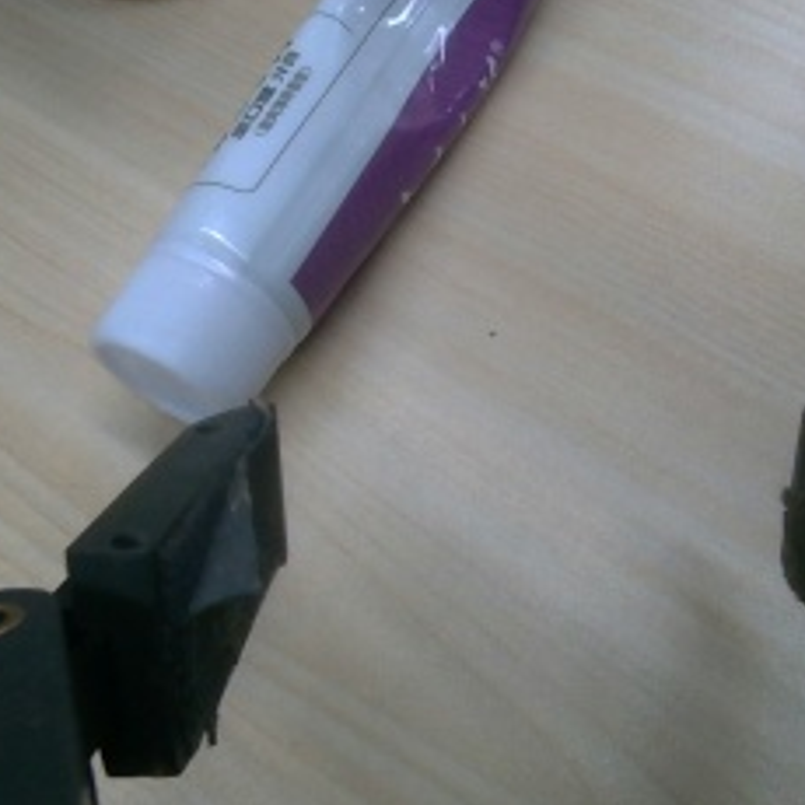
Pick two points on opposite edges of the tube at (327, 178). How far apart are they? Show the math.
True size ≈ 3.2 cm
Edges: (239, 115), (390, 223)
Size in pixels = sqrt((390 - 239)^2 + (223 - 115)^2) = 186 px
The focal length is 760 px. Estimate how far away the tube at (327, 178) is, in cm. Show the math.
Distance from the camera = focal length * true size / size in pixels = 760 * 3.2 / 186 = 13.1 cm
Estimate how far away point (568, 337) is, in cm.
14.7
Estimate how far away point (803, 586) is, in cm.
9.4
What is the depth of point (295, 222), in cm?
12.6
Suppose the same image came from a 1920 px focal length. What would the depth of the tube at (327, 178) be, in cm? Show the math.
Distance from the camera = focal length * true size / size in pixels = 1920 * 3.2 / 186 = 33.0 cm
